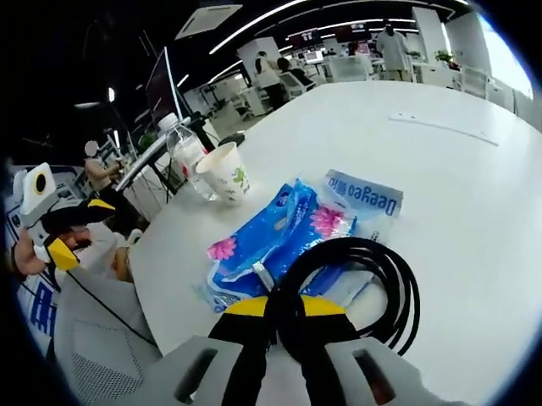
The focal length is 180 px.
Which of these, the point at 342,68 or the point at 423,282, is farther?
the point at 342,68

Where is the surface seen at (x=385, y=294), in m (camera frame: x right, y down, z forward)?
(0.087, 0.069, 0.118)

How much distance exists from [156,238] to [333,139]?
42.3cm

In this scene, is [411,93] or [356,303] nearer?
[356,303]

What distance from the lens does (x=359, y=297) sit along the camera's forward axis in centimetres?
12.7

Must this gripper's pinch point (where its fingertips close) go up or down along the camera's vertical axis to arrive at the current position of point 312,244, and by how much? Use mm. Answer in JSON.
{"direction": "up", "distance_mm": 25}

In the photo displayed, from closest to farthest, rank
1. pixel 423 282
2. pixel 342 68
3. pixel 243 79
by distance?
pixel 423 282
pixel 342 68
pixel 243 79

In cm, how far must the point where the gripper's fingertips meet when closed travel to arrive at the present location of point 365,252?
6.2

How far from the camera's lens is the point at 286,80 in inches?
87.51

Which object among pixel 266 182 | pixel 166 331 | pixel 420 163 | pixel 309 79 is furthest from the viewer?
pixel 309 79

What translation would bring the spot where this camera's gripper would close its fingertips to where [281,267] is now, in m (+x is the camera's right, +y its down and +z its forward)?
(-0.010, -0.007, 0.024)

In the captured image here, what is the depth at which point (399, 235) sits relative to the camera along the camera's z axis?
0.15 m

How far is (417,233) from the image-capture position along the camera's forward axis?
13.9cm

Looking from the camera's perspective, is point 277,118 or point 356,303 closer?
point 356,303

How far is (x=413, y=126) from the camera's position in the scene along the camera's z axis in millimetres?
261

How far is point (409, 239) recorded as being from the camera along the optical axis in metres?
0.14

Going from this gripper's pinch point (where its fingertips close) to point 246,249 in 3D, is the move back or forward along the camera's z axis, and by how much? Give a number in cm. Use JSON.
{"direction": "forward", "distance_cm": 4.8}

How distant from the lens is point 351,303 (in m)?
0.13

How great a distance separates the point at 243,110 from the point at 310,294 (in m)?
4.40

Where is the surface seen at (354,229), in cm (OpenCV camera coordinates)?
(7.0, 1.7, 15.8)

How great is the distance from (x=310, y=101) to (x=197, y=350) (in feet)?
2.47

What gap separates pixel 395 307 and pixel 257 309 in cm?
9.5

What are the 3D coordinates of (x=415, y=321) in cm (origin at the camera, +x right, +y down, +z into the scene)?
(9.9, 8.1, 8.5)

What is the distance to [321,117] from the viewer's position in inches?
16.79

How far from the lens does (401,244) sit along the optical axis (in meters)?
0.14

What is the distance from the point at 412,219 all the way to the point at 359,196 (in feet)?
0.21
